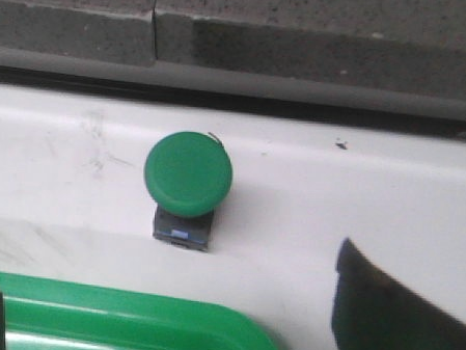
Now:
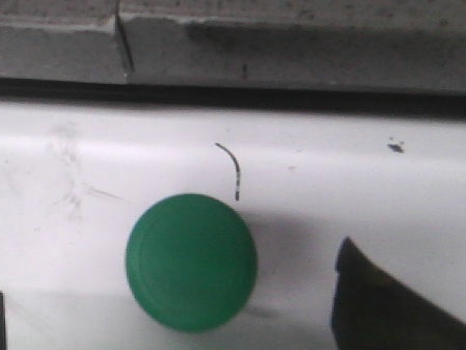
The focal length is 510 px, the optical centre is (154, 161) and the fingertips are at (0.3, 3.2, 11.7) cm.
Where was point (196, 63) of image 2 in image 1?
[200, 55]
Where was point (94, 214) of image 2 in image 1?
[113, 175]
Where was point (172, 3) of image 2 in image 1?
[189, 6]
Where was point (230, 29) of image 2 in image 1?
[225, 26]
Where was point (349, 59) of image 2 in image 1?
[301, 57]
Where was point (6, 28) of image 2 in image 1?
[81, 13]
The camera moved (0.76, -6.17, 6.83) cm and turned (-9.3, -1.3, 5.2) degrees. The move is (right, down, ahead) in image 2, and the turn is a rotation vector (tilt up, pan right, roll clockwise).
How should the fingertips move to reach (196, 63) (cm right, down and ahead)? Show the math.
In image 1: (200, 55)
Lens distortion: small
With the camera's turn undone = (200, 55) rotated by (9.3, 1.3, -5.2) degrees = (200, -40)
Disparity in y = -40 - 63 = -103 px
Pixels from centre = -40 - 161 = -201 px
Depth = (focal length · move down - pixels from centre · move ahead) / disparity = (510 · (-6.17) - (-201) · 6.83) / (-103) = (-3146.7 - (-1372.83)) / (-103) = -1773.87 / (-103) = 17.2 cm
Right of the camera = (x - centre x) · depth / focal length = (196 - 154) · 17.2 / 510 = 1.4 cm
Down from the camera = (y - centre y) · depth / focal length = (63 - 161) · 17.2 / 510 = -3.3 cm
Offset = (right, down, depth) - fingertips = (1.4, -3.3, 17.2) - (0.3, 3.2, 11.7) = (1.1, -6.5, 5.5) cm
Would closing now pinch that exact spot? no
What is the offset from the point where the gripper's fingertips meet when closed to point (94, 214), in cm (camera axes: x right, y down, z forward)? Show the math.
In image 1: (113, 175)
Lens distortion: small
With the camera's turn undone = (113, 175) rotated by (9.3, 1.3, -5.2) degrees = (122, 95)
Disparity in y = 95 - 214 = -119 px
Pixels from centre = 95 - 161 = -66 px
Depth = (focal length · move down - pixels from centre · move ahead) / disparity = (510 · (-6.17) - (-66) · 6.83) / (-119) = (-3146.7 - (-450.78)) / (-119) = -2695.92 / (-119) = 22.7 cm
Right of the camera = (x - centre x) · depth / focal length = (94 - 154) · 22.7 / 510 = -2.7 cm
Down from the camera = (y - centre y) · depth / focal length = (214 - 161) · 22.7 / 510 = 2.4 cm
Offset = (right, down, depth) - fingertips = (-2.7, 2.4, 22.7) - (0.3, 3.2, 11.7) = (-3.0, -0.8, 11.0) cm
Would closing now pinch that exact spot? no
